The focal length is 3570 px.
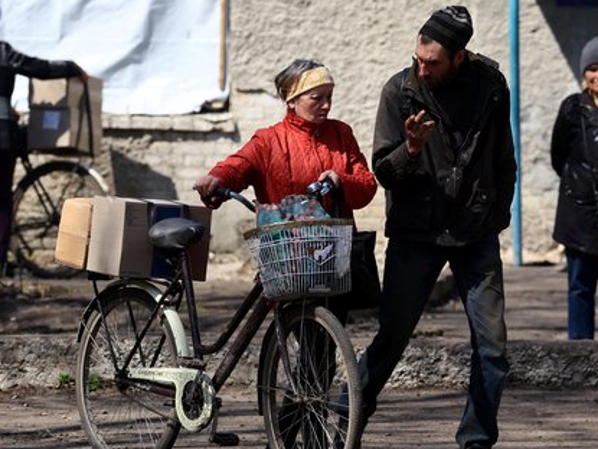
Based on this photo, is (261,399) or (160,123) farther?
(160,123)

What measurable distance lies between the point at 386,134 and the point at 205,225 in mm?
872

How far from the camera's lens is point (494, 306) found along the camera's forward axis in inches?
515

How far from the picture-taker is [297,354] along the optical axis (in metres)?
12.6

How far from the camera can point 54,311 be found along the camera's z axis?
21523 millimetres

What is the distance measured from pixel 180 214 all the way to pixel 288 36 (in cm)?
1474

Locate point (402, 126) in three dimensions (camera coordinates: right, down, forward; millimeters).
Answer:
(380, -359, 13049)

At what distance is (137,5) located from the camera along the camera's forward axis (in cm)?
2819

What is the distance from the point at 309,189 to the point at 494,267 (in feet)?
3.16

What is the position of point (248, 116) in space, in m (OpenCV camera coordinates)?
(-0.40, -0.85, 28.12)

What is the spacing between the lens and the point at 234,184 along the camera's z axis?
42.7 ft

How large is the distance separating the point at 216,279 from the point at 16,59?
359 cm

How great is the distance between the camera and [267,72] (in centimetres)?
2812

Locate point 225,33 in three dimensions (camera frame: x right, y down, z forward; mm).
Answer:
(-581, -1504, 28197)

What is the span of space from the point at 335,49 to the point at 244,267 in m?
1.89

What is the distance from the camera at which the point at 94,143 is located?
26.0 metres

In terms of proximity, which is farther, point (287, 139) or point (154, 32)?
point (154, 32)

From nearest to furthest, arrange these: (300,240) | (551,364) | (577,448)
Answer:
1. (300,240)
2. (577,448)
3. (551,364)

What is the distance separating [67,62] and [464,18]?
12675 mm

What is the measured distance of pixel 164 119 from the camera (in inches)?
1103

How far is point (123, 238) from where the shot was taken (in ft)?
43.2

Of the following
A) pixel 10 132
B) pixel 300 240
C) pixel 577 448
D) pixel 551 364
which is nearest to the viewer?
pixel 300 240

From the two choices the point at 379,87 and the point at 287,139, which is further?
the point at 379,87
